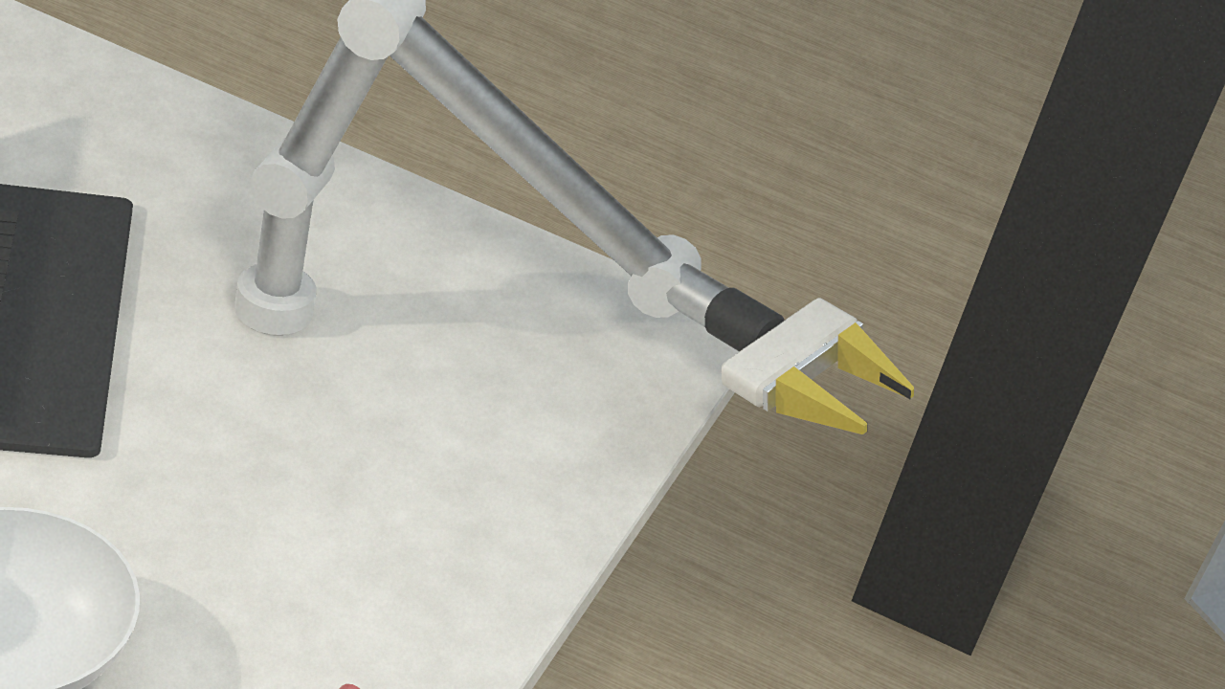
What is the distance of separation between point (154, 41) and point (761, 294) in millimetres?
1064

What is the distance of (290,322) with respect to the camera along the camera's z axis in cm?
189.7

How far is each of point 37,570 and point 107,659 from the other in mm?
137

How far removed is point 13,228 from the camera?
192.6 centimetres

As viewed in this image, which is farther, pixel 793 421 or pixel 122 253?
pixel 793 421

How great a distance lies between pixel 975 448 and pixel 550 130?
1.173 meters

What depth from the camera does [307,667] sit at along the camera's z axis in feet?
5.286

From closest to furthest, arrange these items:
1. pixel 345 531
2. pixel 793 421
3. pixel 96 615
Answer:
pixel 96 615 < pixel 345 531 < pixel 793 421

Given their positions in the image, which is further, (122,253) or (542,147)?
(122,253)

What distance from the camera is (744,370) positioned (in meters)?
1.815

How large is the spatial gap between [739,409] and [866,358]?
4.028ft

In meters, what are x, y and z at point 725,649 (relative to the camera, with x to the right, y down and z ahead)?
(0.140, 0.376, 2.667)

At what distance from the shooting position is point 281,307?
1885 mm

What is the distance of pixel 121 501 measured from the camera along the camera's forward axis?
5.597 feet

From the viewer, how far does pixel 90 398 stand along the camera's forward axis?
69.86 inches

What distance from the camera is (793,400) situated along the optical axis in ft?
5.901

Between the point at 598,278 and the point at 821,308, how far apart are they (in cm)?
28.2

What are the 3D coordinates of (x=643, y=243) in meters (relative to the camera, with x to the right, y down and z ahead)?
(0.027, -0.088, 1.894)

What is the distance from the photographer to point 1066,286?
7.937ft

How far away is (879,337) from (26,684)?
1.915 metres

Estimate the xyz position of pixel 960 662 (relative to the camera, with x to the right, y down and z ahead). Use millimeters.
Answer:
(440, 402, 2735)

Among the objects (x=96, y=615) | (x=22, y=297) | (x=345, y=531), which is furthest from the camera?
(x=22, y=297)

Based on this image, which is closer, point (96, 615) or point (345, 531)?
point (96, 615)
